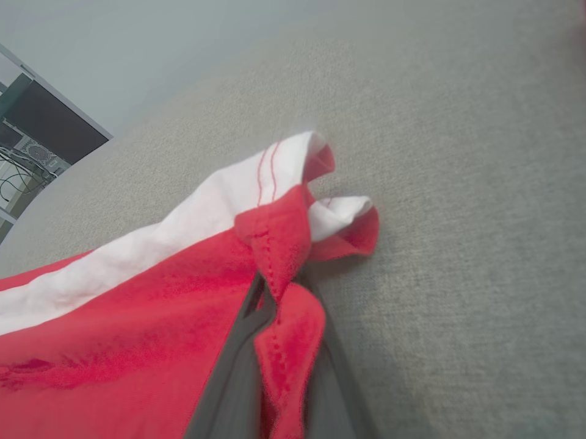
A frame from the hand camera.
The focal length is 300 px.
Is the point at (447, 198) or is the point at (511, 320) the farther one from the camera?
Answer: point at (447, 198)
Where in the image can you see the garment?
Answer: (132, 317)
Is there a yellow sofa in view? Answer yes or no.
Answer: No.
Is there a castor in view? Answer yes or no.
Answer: No.
